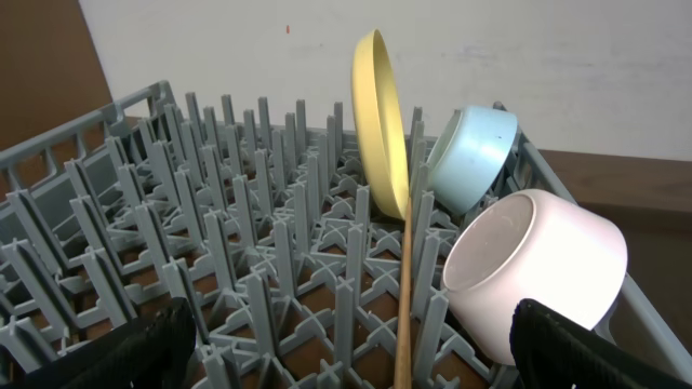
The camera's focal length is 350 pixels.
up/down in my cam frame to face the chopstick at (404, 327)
down

